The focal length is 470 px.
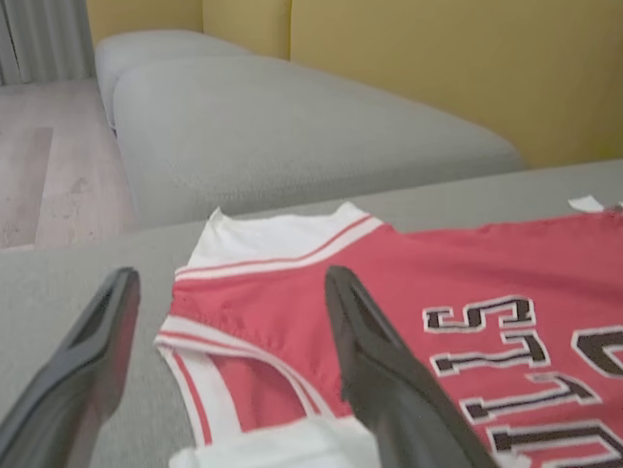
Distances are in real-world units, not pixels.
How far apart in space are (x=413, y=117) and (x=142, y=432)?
71.0 centimetres

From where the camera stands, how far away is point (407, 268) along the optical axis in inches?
12.68

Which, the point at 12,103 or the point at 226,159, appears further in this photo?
the point at 12,103

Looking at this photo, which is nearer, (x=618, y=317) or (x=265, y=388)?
(x=265, y=388)

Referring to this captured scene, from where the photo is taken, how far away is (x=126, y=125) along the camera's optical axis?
1044 millimetres

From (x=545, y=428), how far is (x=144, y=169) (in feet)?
2.280

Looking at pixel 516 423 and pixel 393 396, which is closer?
pixel 393 396

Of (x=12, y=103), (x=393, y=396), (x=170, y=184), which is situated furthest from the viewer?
(x=12, y=103)

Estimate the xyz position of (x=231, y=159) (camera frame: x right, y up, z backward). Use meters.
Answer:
(-0.110, 0.102, -0.628)

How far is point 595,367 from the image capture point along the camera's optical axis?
0.257 m

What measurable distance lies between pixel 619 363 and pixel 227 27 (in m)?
2.212

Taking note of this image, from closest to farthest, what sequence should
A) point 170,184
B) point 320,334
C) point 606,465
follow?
point 606,465, point 320,334, point 170,184

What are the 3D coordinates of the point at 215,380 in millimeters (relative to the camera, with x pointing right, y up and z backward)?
(-49, -74, -230)

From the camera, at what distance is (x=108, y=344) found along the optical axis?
0.076 m

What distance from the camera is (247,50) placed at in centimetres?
182.4

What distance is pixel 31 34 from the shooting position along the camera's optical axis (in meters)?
2.939

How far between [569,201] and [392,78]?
750 mm

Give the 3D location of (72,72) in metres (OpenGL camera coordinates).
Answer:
(-1.715, 1.180, -3.148)

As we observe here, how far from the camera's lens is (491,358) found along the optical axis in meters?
0.257

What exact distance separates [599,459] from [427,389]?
0.617 feet

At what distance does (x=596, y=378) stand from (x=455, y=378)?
0.067 m

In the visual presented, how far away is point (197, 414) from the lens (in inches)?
8.36

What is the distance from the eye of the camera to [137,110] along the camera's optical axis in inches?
38.58
